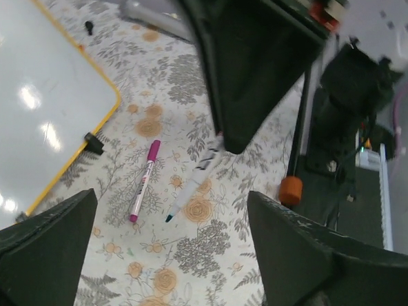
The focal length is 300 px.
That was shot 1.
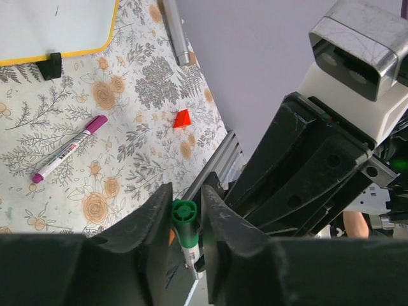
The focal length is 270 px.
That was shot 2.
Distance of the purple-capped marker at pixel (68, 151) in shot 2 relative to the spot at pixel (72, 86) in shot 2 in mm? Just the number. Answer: 98
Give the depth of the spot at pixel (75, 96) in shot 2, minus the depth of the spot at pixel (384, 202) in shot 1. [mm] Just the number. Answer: -70
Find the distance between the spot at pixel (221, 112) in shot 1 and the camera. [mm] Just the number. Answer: 178
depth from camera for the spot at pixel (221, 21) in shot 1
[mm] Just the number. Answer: 159
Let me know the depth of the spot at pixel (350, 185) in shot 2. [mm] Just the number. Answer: 183
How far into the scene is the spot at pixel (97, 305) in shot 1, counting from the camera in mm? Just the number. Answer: 326
